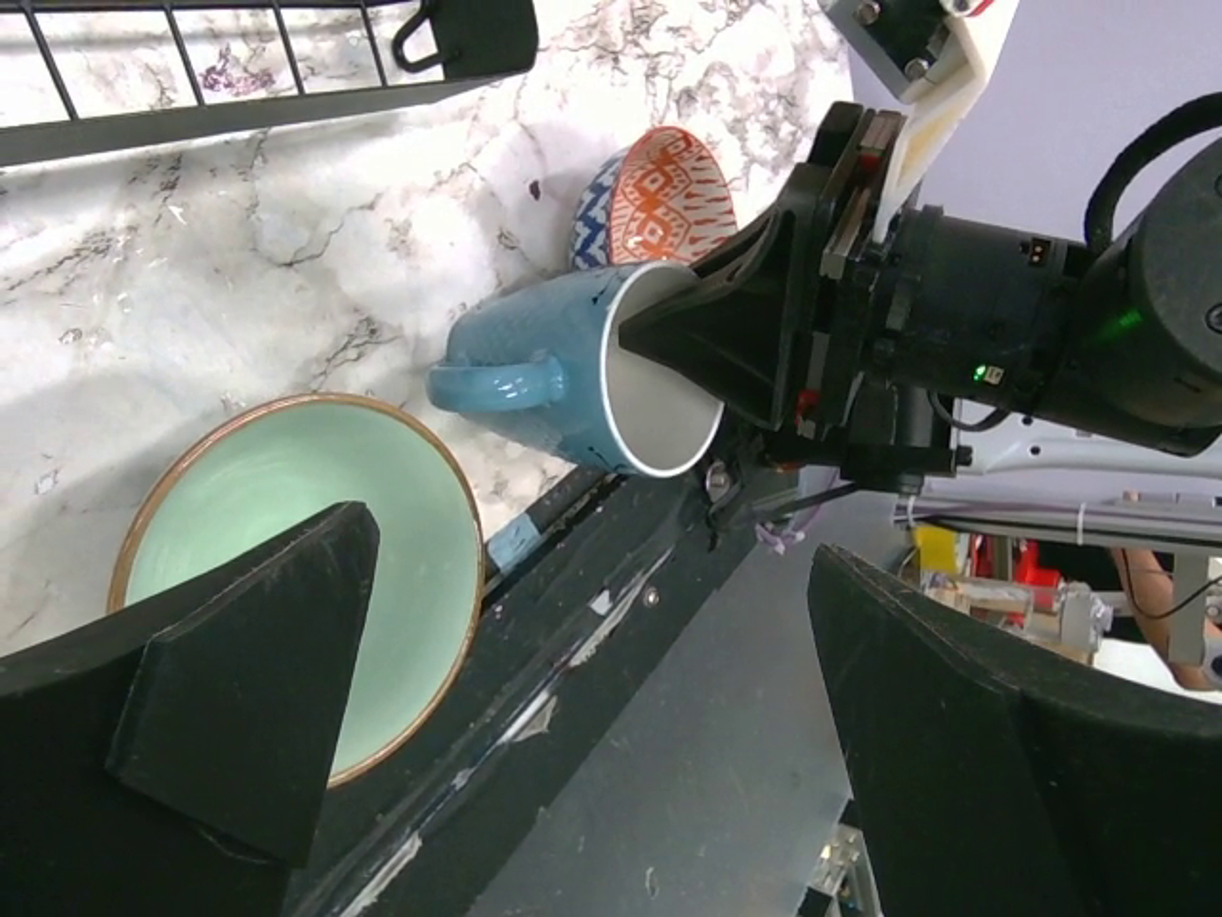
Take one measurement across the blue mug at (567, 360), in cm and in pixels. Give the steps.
Physical size ≈ 7.3 cm
Endpoints: (553, 279), (587, 465)
Apparent size = √((587 - 553)² + (465 - 279)²) = 189 px
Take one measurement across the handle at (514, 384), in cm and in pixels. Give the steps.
Physical size ≈ 4.7 cm
Endpoints: (428, 391), (566, 381)
Apparent size = √((566 - 428)² + (391 - 381)²) = 138 px
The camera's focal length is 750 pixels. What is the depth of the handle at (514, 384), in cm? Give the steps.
Distance = focal length · physical size / apparent size = 750 · 4.7 / 138 = 25.5 cm
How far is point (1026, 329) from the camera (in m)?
0.224
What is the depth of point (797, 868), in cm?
69.9
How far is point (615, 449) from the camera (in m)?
0.271
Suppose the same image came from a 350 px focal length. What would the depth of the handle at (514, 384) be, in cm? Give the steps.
Distance = focal length · physical size / apparent size = 350 · 4.7 / 138 = 11.9 cm
